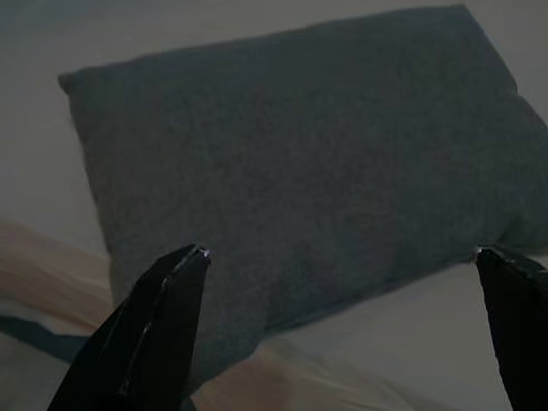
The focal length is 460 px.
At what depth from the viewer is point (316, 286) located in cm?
29.1

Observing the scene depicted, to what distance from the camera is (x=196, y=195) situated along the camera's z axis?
307 millimetres

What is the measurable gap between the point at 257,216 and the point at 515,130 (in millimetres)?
227

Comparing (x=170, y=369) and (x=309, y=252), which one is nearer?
(x=170, y=369)

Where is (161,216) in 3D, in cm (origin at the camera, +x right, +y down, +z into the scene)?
(-7.3, 0.7, 30.6)

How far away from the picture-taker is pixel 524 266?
0.09 m

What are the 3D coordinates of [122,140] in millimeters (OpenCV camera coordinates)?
(-112, -48, 349)

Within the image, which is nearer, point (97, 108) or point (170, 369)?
point (170, 369)

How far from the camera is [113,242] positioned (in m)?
0.32

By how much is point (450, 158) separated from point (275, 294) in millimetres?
167

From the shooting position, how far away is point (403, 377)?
0.30 metres

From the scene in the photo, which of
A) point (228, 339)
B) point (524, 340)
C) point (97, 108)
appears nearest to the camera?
point (524, 340)

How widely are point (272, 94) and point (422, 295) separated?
0.19 metres

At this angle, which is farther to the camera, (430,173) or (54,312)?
(54,312)

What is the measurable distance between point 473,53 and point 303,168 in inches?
8.36

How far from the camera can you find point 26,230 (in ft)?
1.31

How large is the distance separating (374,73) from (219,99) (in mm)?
133

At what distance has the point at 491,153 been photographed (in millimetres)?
342

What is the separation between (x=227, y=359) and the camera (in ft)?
0.90

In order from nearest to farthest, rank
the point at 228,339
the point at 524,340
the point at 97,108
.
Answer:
1. the point at 524,340
2. the point at 228,339
3. the point at 97,108

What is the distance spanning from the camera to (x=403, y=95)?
37.0 cm

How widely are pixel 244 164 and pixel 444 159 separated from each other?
0.15 m

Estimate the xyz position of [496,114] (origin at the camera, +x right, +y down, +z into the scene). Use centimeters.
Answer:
(18.3, -7.5, 36.5)
